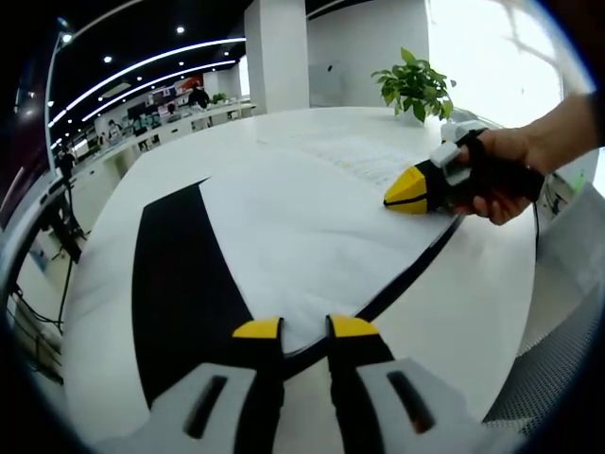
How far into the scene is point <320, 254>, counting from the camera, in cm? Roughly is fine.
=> The depth is 16 cm.
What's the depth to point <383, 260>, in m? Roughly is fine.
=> It's roughly 0.15 m from the lens.
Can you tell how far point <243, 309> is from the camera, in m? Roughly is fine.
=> 0.13 m.
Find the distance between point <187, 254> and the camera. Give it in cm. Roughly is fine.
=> 17 cm, roughly.
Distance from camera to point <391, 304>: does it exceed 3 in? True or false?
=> true
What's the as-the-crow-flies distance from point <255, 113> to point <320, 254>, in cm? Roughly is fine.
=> Looks like 320 cm.
